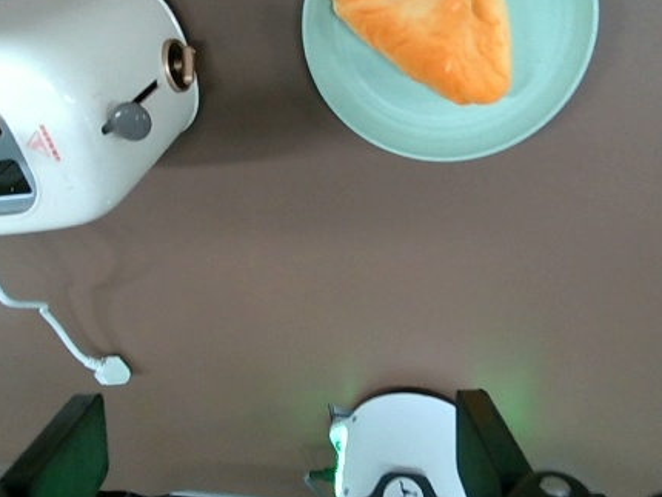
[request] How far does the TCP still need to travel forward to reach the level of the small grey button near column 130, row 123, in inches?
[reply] 7.9in
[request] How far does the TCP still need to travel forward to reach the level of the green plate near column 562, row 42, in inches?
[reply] 10.8in
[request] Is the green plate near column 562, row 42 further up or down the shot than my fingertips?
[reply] up
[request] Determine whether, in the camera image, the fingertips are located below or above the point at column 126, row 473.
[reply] above
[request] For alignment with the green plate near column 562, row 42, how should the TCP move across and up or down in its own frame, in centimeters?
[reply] 17.5cm right and 11.7cm up
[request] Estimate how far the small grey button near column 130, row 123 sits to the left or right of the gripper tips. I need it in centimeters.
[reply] 10.5cm left
